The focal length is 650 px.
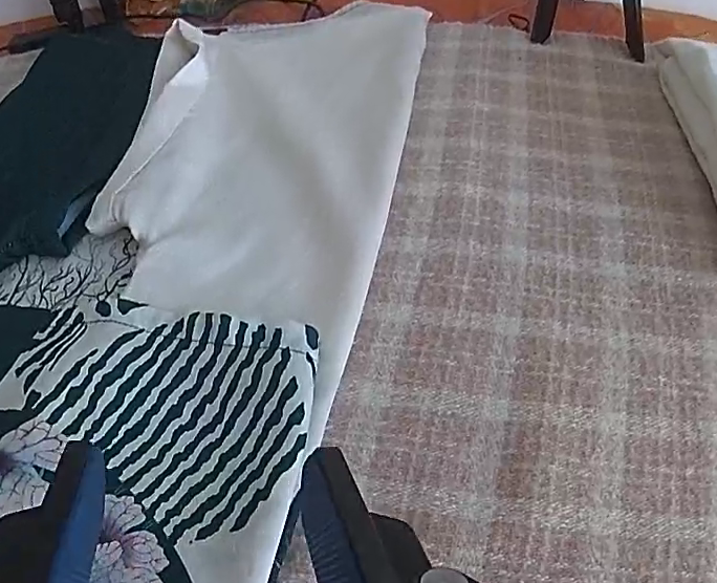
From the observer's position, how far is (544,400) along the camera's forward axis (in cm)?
22.5

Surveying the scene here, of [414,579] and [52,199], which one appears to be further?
[52,199]

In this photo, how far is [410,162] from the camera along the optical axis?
0.32m

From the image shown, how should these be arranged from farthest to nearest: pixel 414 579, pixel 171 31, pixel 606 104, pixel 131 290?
pixel 171 31, pixel 606 104, pixel 131 290, pixel 414 579

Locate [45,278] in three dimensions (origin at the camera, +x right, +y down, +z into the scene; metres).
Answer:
(-0.147, -0.006, 0.279)

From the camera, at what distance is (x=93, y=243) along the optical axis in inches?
11.55

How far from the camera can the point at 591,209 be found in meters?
0.29

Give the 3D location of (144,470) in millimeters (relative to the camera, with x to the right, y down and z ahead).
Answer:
(-73, 63, 211)

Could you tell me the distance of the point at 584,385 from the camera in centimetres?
22.8

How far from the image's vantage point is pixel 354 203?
297 millimetres

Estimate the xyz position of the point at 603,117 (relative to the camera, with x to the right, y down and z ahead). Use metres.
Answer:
(0.144, -0.096, 0.341)

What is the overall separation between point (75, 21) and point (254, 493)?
1.536 ft

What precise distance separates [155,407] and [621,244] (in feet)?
0.69

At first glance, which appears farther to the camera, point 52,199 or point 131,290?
point 52,199

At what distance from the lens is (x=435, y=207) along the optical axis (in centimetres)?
29.7

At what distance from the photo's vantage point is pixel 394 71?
37.3 centimetres

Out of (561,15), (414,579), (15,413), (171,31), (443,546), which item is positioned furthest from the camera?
(561,15)

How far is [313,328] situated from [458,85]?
0.651ft

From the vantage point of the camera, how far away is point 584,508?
198mm

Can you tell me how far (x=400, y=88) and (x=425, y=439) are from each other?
0.22 m

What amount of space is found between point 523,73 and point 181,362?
274 mm

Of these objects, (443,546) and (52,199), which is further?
(52,199)

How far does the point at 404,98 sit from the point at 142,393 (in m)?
0.22
